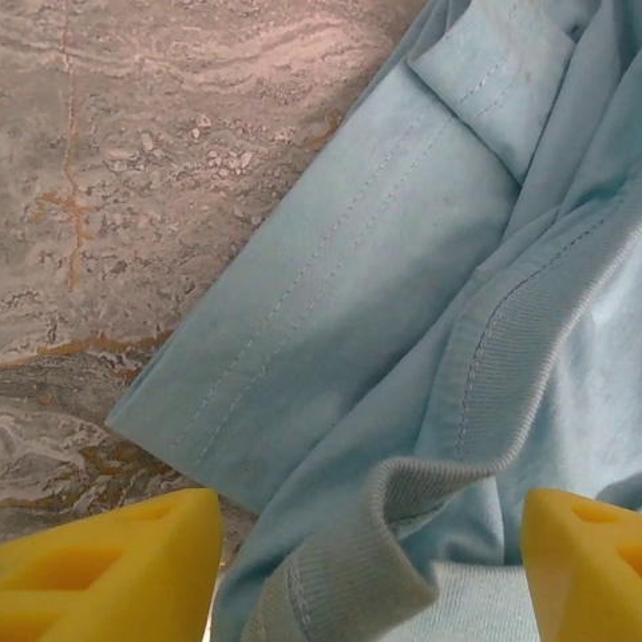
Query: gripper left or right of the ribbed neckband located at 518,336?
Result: left
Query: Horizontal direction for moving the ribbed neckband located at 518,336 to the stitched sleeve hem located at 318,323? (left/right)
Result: left
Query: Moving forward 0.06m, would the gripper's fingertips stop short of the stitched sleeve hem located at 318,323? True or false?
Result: false
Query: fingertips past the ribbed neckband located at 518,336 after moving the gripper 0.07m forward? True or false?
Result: true
